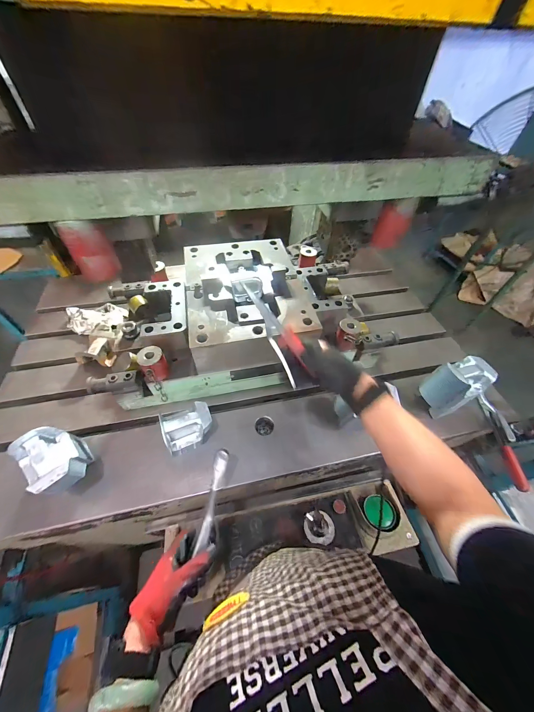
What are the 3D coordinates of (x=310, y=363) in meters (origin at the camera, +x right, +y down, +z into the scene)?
(0.073, 0.013, 0.438)

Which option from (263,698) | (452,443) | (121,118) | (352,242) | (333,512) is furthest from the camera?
(452,443)

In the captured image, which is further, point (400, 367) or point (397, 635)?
point (400, 367)

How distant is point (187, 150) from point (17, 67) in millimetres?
176

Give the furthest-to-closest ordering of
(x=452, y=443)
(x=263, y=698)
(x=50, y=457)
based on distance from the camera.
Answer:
(x=452, y=443), (x=50, y=457), (x=263, y=698)

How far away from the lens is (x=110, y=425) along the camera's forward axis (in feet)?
1.951

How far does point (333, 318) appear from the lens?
2.165ft

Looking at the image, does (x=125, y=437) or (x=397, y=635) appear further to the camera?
(x=125, y=437)

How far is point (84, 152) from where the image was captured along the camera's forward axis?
33.4 cm

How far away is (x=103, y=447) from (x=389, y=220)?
69.0 centimetres

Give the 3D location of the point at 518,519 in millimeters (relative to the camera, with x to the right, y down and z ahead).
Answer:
(732, 475, 758)

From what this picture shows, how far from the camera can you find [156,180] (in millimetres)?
280

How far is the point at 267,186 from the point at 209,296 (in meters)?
0.298

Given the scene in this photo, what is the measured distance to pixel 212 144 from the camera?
1.207 ft

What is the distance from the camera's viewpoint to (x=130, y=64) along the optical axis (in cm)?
29.3

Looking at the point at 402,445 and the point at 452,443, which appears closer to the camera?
the point at 402,445

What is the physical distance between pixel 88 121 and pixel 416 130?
0.453 meters

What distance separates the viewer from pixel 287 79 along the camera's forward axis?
1.084ft

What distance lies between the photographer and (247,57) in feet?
1.021

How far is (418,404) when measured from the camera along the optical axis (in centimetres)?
65.8

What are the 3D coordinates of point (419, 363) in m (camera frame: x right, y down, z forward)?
(0.416, 0.020, 0.710)

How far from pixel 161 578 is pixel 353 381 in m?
0.392

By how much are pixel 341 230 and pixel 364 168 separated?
8.16 inches
